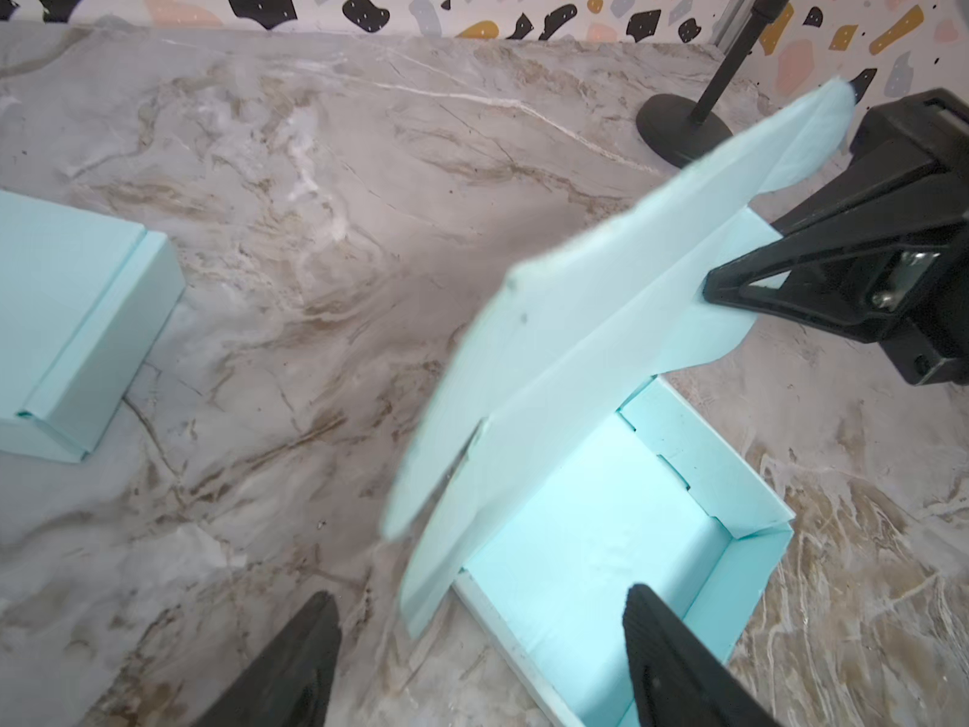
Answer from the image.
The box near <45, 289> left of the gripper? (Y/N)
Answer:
Y.
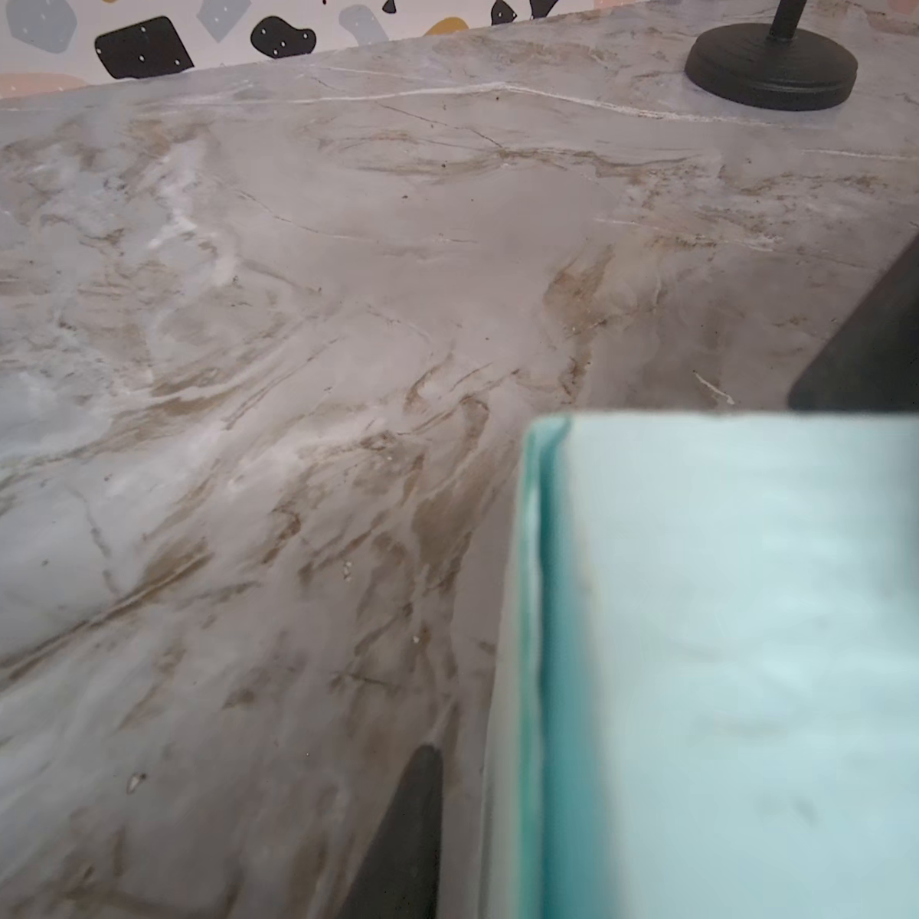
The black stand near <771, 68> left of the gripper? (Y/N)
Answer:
N.
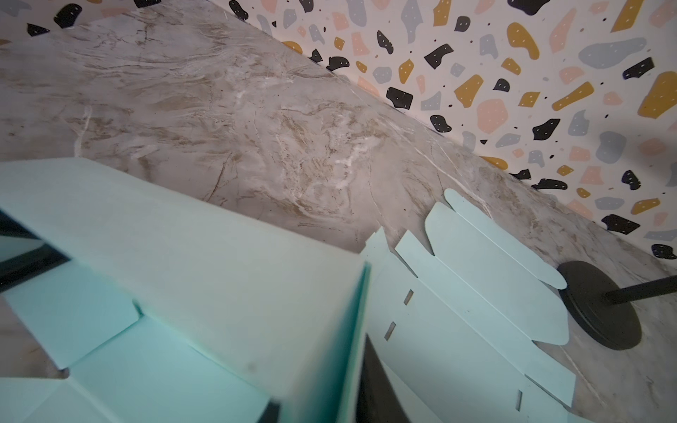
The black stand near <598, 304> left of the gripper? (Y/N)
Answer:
N.
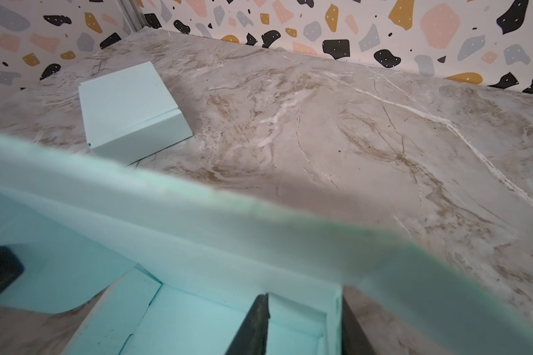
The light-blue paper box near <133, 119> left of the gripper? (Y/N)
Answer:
Y.
